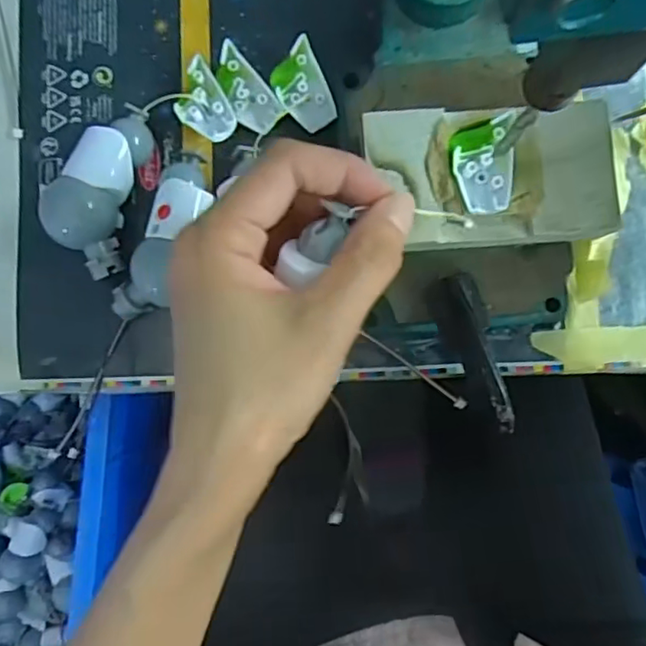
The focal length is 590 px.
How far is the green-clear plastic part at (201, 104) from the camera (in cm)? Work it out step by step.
Edges: (187, 66), (230, 137)
Physical span ≈ 4.3 cm
Apparent span = √((230 - 187)² + (137 - 66)²) = 83 px
Depth = focal length × physical span / apparent span = 590 × 4.3 / 83 = 30.6 cm
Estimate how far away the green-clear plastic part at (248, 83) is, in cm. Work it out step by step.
Edges: (222, 43), (281, 118)
Physical span ≈ 5.0 cm
Apparent span = √((281 - 222)² + (118 - 43)²) = 95 px
Depth = focal length × physical span / apparent span = 590 × 5.0 / 95 = 31.1 cm
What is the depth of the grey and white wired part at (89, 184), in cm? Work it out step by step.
Edges: (138, 109), (93, 280)
Physical span ≈ 9.2 cm
Apparent span = √((138 - 93)² + (280 - 109)²) = 177 px
Depth = focal length × physical span / apparent span = 590 × 9.2 / 177 = 30.7 cm
